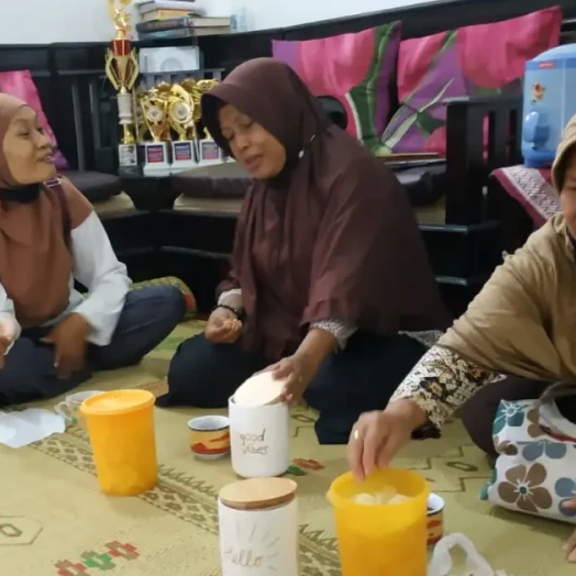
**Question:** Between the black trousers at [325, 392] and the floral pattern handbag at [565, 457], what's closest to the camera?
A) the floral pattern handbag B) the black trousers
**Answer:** A

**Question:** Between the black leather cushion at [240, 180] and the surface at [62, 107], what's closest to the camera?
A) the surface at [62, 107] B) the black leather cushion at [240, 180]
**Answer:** B

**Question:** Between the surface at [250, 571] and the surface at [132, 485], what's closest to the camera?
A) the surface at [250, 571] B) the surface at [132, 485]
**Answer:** A

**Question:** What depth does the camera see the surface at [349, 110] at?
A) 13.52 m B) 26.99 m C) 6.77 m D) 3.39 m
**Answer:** D

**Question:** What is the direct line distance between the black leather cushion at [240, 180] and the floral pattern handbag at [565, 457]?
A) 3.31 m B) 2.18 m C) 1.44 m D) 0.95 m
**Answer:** C

